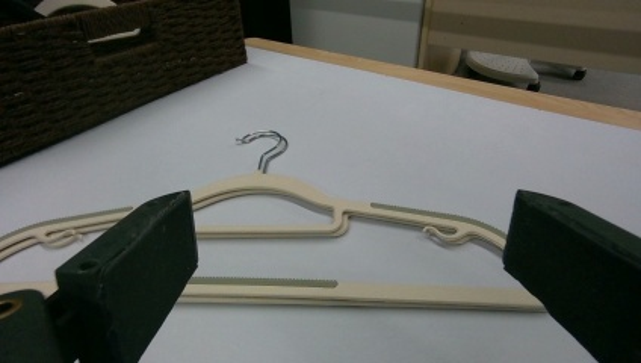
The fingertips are 4.4 inches off the table.
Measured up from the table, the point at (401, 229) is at 0.0 inches.
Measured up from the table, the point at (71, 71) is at 2.8 inches.
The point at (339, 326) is 0.0 inches above the table.
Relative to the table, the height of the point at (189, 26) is 3.2 inches.
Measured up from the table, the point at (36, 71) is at 3.2 inches.
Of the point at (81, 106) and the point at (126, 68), the point at (81, 106) is lower.
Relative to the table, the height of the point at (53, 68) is 3.1 inches.
